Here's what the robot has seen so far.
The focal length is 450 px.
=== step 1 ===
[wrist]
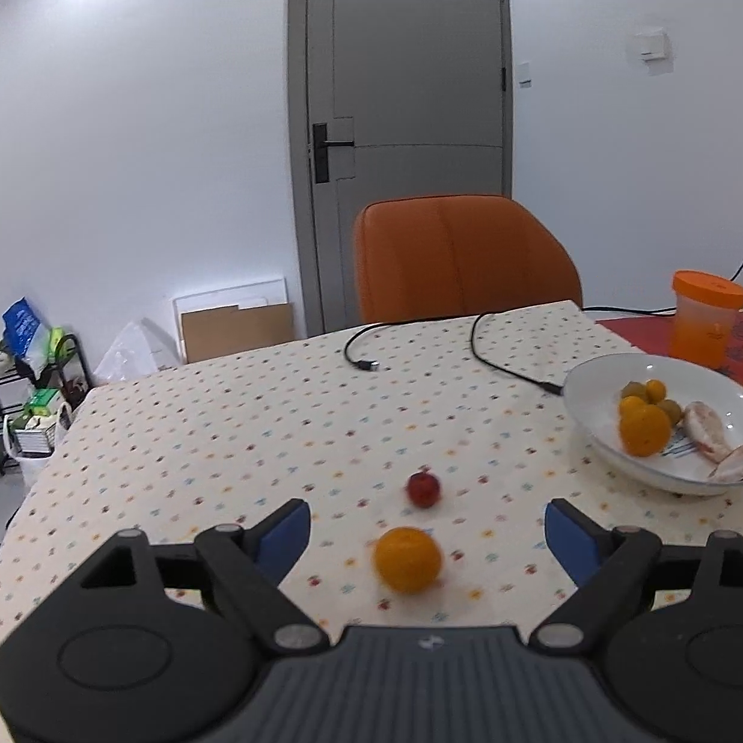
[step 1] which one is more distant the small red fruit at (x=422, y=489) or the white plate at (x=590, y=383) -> Ranking the small red fruit at (x=422, y=489) and the white plate at (x=590, y=383) by depth, the farther comes out as the white plate.
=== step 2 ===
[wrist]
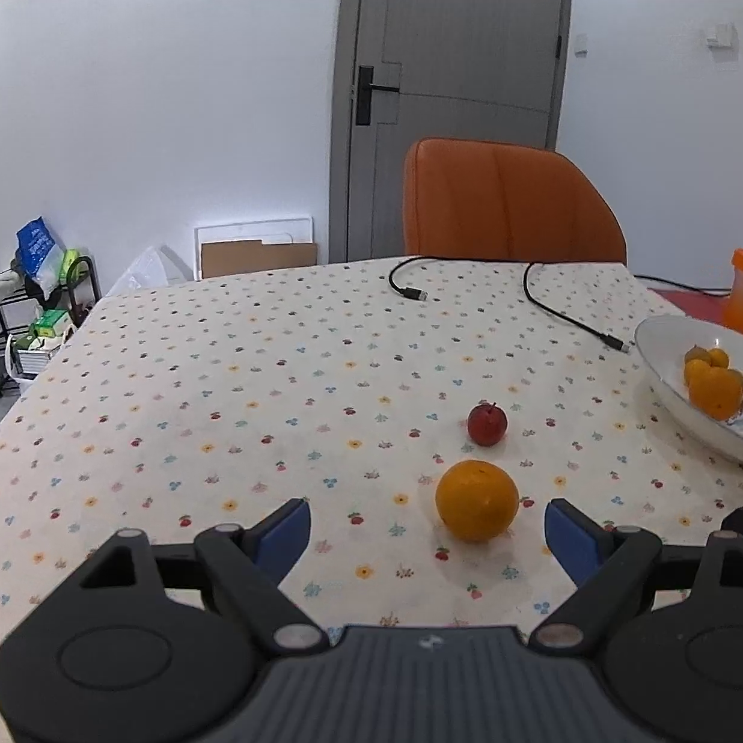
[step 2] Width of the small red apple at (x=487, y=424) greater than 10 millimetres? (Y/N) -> Y
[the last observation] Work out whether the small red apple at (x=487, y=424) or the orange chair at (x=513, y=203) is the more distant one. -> Looking at the small red apple at (x=487, y=424) and the orange chair at (x=513, y=203), the one further back is the orange chair.
